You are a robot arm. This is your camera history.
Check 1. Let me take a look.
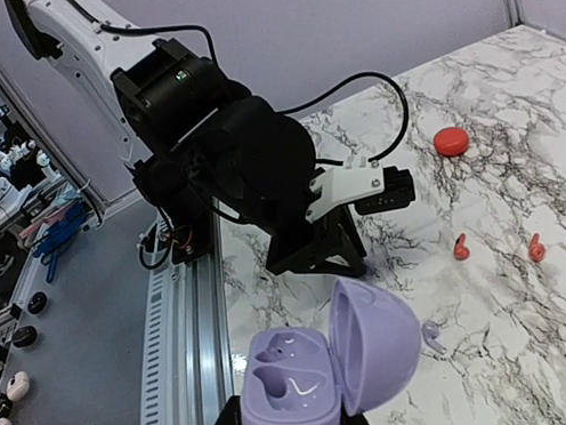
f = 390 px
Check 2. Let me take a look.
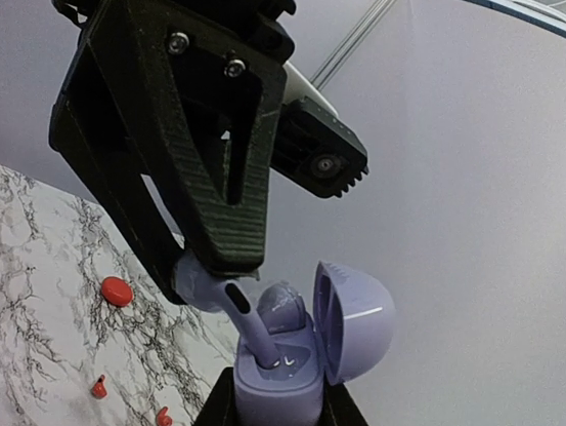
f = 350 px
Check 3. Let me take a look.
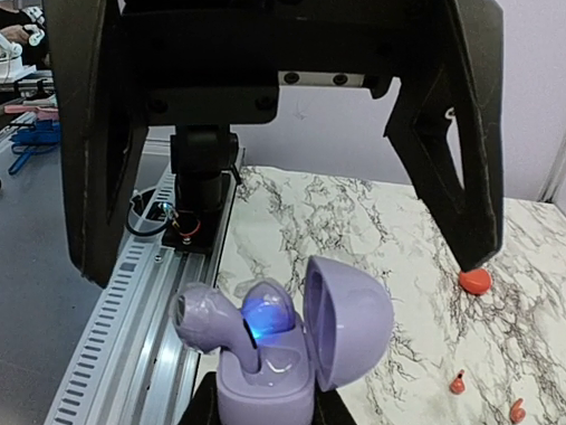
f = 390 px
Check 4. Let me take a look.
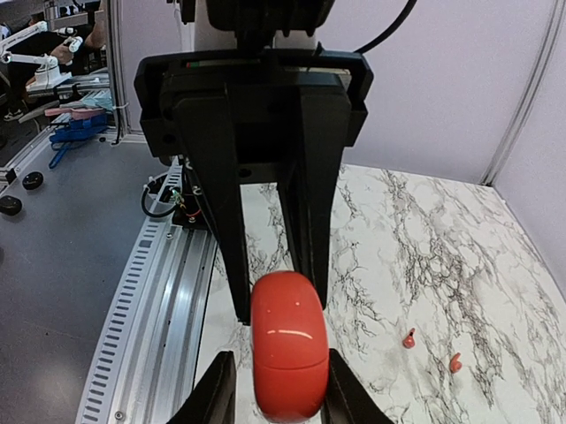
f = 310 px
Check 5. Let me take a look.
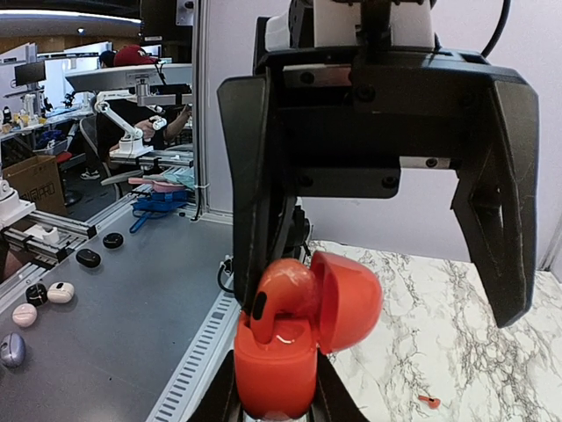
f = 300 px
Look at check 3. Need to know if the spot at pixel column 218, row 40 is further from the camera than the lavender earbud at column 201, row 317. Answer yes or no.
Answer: yes
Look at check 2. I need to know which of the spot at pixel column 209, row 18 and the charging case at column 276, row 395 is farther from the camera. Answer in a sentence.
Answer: The spot at pixel column 209, row 18, it's more distant.
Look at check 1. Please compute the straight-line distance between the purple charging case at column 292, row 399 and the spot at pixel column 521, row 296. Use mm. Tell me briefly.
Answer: Around 322 millimeters, point to point.
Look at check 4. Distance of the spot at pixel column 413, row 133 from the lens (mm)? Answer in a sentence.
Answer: The camera is 694 millimeters from the spot at pixel column 413, row 133.
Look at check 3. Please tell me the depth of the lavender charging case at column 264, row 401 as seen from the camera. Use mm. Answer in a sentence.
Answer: The lavender charging case at column 264, row 401 sits about 65 millimeters away.
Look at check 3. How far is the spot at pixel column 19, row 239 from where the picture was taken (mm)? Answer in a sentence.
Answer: I'd estimate 449 millimeters.
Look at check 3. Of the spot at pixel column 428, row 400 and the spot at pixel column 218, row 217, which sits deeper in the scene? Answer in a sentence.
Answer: The spot at pixel column 218, row 217, it's more distant.
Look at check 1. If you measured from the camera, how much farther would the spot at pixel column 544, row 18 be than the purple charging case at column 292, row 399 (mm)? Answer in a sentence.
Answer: The spot at pixel column 544, row 18 sits 538 millimeters further back.
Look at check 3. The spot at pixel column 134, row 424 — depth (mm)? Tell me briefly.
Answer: Close to 288 millimeters.
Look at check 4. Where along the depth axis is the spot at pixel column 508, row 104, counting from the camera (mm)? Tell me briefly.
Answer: Approximately 618 millimeters.
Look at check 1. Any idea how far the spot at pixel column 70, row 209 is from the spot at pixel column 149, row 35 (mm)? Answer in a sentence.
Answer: It comes to 664 millimeters.
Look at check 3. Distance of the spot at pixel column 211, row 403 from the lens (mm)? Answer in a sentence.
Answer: The camera is 78 millimeters from the spot at pixel column 211, row 403.
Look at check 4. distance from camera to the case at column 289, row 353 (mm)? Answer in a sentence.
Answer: Its depth is about 68 millimeters.
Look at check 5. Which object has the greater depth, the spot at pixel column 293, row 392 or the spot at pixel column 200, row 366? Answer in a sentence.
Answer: The spot at pixel column 200, row 366, it's more distant.
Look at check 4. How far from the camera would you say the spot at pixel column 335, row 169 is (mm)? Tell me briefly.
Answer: Depth: 102 millimeters.
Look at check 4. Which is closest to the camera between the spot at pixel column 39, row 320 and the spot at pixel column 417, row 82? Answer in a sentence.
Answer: It's the spot at pixel column 39, row 320.
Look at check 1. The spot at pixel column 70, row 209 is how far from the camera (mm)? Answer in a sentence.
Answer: The spot at pixel column 70, row 209 sits about 827 millimeters away.
